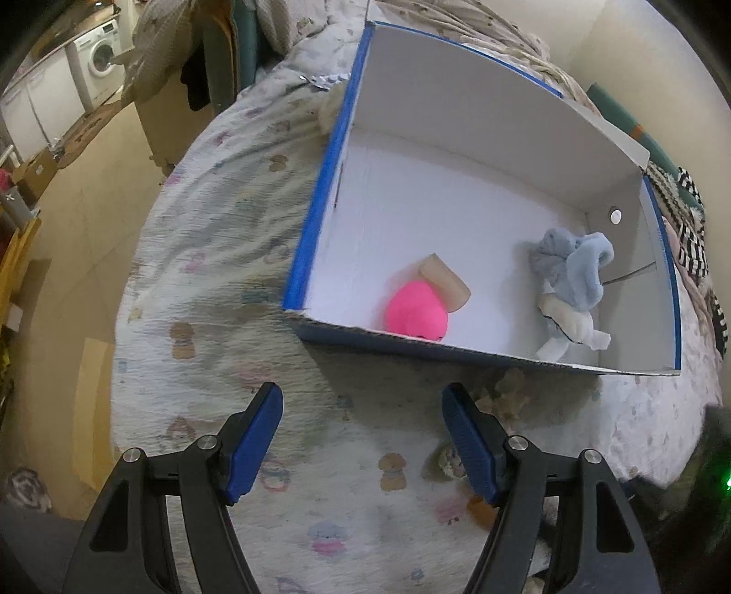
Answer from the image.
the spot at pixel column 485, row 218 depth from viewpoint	24 centimetres
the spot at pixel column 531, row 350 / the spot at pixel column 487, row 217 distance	13 centimetres
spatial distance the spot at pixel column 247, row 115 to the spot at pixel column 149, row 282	23 centimetres
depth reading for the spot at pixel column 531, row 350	22 centimetres
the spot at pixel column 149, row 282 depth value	19 centimetres
